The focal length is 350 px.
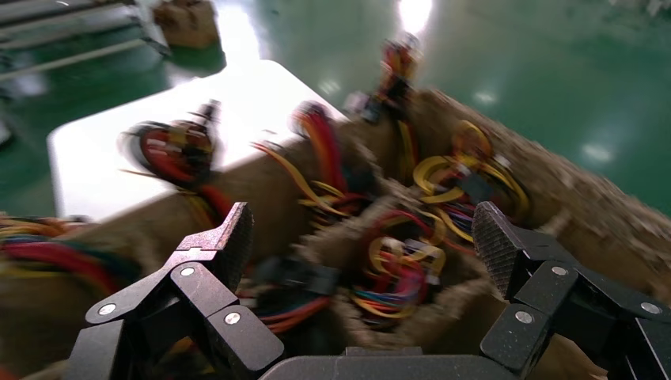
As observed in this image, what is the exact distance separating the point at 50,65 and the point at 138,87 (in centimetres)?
68.6

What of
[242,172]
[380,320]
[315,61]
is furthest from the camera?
[315,61]

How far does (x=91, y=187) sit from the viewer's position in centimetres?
64.2

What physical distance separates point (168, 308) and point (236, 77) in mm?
901

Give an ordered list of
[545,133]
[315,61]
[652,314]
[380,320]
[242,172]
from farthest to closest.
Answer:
1. [315,61]
2. [545,133]
3. [242,172]
4. [380,320]
5. [652,314]

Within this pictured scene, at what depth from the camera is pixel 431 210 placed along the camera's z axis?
0.249 meters

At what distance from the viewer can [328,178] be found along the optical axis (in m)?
0.281

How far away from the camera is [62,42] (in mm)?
2438

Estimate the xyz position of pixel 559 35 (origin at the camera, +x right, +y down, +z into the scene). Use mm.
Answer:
(1494, -1068, 2299)

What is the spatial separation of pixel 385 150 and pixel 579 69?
2.273 meters

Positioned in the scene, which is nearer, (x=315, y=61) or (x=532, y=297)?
(x=532, y=297)

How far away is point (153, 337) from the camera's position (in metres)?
0.093

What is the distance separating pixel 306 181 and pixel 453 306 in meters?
0.153

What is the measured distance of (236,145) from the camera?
28.23 inches

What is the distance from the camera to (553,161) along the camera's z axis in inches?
9.78

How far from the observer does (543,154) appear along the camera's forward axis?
253 mm

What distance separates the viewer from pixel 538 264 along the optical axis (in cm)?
10.6

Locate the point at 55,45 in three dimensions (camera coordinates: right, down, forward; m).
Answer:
(-1.991, -1.048, 2.414)

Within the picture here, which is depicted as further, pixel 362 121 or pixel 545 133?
pixel 545 133

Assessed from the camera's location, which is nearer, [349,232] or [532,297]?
[532,297]

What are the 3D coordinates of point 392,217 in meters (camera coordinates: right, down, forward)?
(0.040, 0.017, 0.251)

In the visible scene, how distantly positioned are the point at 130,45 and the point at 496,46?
96.04 inches

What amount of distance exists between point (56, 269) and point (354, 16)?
2768 mm
